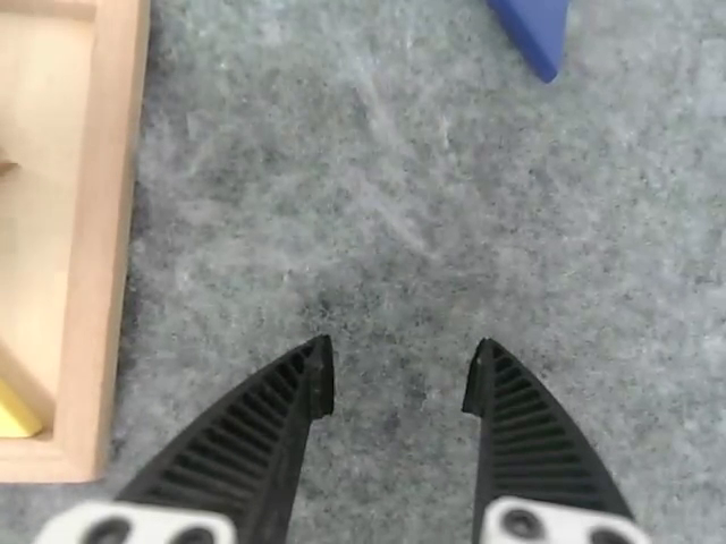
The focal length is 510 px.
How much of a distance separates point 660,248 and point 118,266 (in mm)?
150

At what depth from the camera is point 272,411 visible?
0.330ft

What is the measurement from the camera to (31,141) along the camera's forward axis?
0.124 meters

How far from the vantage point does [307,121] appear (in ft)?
0.452

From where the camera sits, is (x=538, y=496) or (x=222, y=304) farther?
(x=222, y=304)

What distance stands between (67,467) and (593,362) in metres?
0.137

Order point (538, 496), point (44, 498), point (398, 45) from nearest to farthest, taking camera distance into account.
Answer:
point (538, 496)
point (44, 498)
point (398, 45)

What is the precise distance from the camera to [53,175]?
0.124 m

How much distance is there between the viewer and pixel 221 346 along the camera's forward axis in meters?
0.131

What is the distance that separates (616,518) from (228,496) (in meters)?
0.057

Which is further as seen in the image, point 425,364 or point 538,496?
point 425,364

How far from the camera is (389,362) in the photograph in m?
0.138

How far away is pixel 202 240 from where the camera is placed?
131 millimetres

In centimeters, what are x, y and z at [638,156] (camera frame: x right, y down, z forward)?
(7.9, -3.4, 15.3)

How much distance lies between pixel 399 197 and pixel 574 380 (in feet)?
0.235

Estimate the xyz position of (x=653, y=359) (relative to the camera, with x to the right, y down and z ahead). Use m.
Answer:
(0.082, 0.026, 0.150)

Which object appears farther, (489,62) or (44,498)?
(489,62)

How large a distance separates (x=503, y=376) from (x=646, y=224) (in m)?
0.077

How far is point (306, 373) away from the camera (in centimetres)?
11.1

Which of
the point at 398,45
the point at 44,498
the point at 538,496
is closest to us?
the point at 538,496

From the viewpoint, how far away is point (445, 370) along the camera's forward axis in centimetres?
14.0

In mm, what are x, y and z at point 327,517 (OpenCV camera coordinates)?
(-12, 63, 132)

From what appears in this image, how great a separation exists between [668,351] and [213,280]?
131 mm
